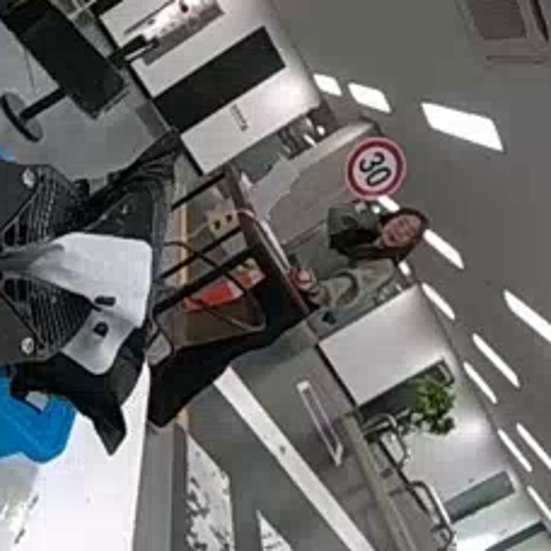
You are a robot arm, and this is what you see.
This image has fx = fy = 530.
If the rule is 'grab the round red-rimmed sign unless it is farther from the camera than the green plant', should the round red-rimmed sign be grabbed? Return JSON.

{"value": "yes"}

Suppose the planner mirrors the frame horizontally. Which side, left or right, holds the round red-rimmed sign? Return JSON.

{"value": "left"}

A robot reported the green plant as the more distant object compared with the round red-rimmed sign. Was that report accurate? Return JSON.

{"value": "yes"}

